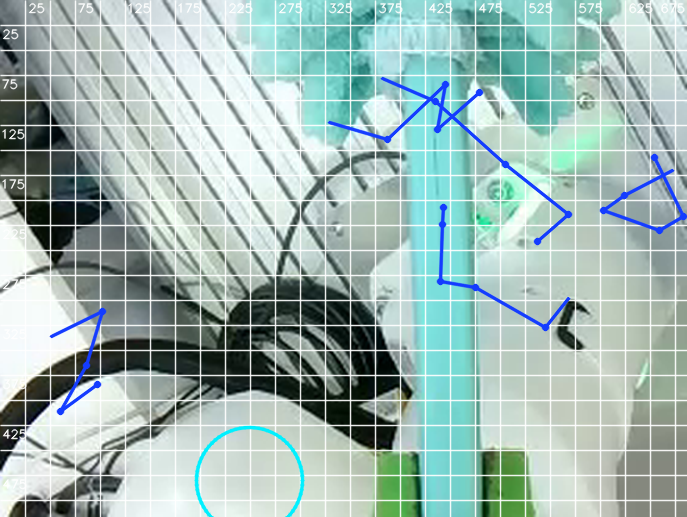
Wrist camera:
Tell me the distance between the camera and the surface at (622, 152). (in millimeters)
Its depth is about 578mm.
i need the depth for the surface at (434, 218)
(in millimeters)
124mm.
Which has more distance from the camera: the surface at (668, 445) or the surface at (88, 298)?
The surface at (668, 445), I'd say.
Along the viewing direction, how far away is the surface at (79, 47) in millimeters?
Estimated at 748mm.
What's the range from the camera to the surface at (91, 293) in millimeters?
809mm or so.
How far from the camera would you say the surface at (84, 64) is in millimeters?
Its depth is about 757mm.
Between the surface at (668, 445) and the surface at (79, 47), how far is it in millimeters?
The distance is about 1388mm.
